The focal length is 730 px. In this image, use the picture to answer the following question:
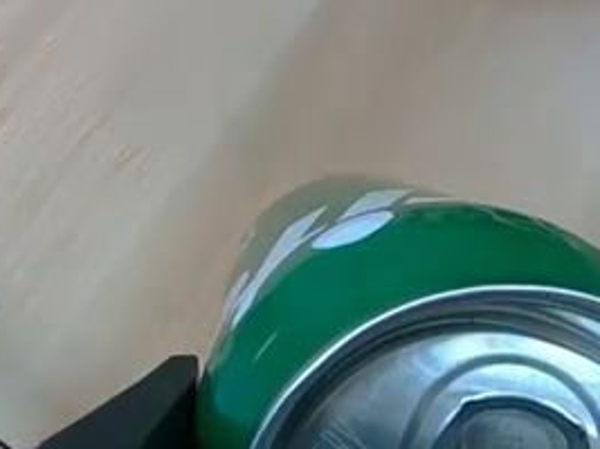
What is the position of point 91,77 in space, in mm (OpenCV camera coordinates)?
(-57, -40, 204)

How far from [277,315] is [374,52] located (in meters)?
0.132

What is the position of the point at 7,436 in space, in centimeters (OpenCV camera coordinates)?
(-8.2, 6.0, 20.4)

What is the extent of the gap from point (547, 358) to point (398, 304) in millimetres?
17

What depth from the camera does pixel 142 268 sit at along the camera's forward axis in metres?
0.203

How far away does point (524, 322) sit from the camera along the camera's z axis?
7.4cm

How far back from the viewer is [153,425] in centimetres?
8.0

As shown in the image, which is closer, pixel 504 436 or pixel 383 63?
pixel 504 436

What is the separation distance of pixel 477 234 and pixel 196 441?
3.9 centimetres

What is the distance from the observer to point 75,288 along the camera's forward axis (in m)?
0.204

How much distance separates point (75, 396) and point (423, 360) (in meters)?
0.154

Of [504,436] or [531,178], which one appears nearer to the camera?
[504,436]

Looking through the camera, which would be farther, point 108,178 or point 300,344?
point 108,178

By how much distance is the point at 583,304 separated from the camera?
0.244 ft

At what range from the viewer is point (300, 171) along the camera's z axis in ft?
0.662

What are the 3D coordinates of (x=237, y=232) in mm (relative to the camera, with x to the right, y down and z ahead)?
(-17, 2, 202)

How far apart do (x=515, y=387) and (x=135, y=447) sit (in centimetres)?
4.0

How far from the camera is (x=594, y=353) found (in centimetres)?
7.4

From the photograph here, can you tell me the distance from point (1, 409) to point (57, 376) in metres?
0.019

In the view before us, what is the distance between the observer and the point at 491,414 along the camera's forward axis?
74 mm

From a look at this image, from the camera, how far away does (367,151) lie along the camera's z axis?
0.201m
